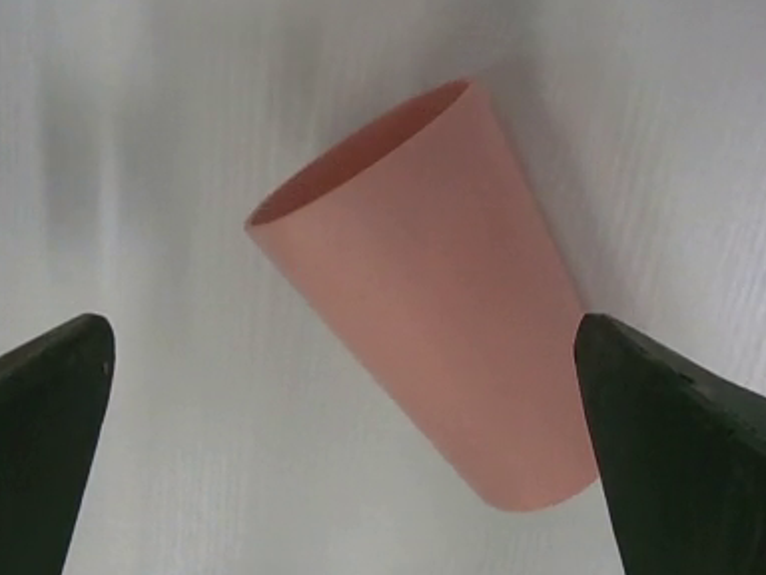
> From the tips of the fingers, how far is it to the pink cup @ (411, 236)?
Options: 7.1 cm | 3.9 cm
7.1 cm
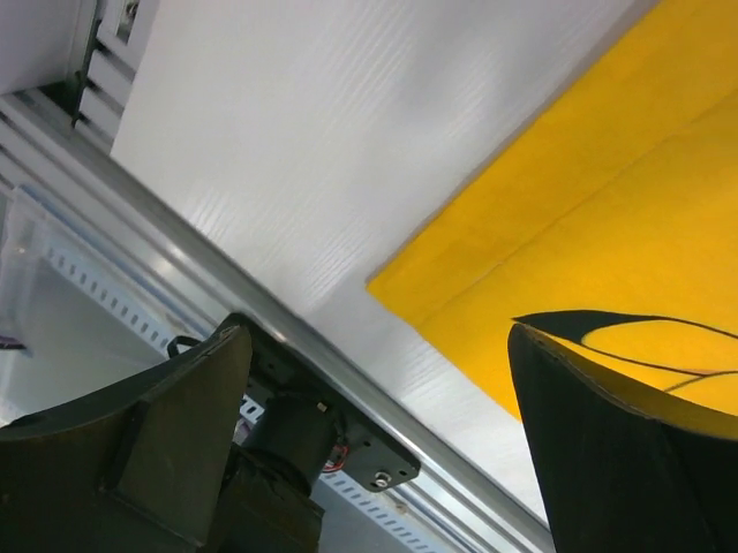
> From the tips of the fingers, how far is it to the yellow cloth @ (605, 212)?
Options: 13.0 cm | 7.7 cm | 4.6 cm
13.0 cm
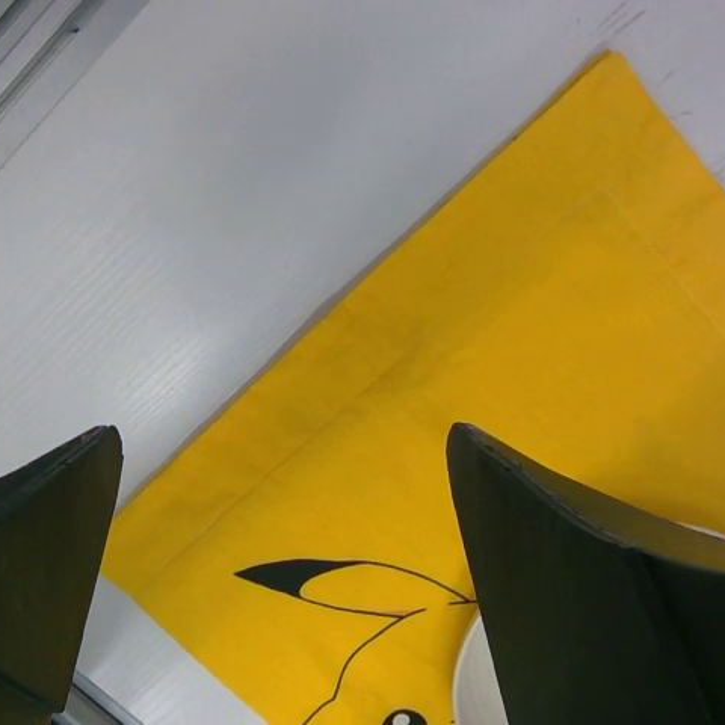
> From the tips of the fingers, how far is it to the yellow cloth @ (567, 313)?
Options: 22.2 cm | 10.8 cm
22.2 cm
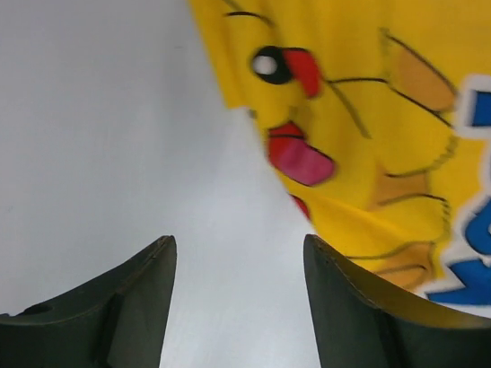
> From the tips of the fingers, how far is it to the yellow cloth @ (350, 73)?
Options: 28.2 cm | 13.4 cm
13.4 cm
